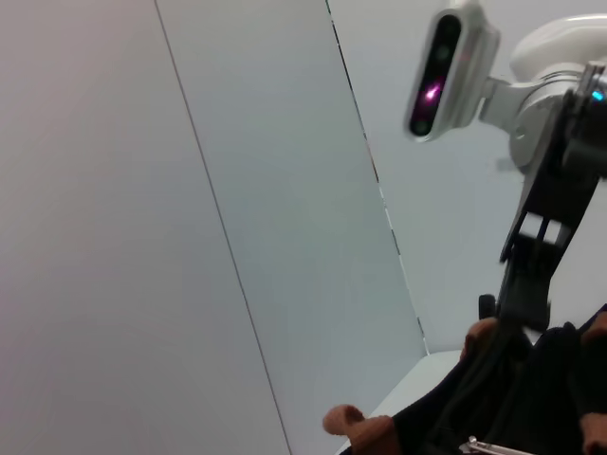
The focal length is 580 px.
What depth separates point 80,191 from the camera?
473 mm

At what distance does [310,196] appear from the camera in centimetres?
76.4

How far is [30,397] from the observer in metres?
0.405

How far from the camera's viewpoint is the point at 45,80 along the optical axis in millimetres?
472

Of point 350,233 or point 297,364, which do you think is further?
point 350,233

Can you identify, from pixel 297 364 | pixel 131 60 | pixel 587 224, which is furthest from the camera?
pixel 587 224

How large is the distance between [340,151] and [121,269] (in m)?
0.453

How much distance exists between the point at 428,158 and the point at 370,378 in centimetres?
34.9

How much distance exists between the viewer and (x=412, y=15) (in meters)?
0.869

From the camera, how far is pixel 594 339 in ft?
0.933

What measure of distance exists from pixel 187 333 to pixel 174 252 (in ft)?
0.249

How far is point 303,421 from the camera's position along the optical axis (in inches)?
25.45

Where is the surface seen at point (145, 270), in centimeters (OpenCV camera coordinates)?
(-13.3, 3.6, 51.0)

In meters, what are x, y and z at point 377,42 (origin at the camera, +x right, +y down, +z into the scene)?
(0.124, -0.293, 0.902)

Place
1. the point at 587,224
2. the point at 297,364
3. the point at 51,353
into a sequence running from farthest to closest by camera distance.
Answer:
the point at 587,224, the point at 297,364, the point at 51,353

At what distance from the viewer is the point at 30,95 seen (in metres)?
0.457

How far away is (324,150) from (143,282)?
39.5cm

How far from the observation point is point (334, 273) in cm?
77.2

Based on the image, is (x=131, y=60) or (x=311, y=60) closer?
(x=131, y=60)

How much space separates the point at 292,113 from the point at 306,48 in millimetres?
131

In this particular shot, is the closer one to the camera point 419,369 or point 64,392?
point 64,392

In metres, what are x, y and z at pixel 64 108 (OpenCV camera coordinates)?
(-0.191, -0.100, 0.480)

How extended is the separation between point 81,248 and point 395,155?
582 millimetres
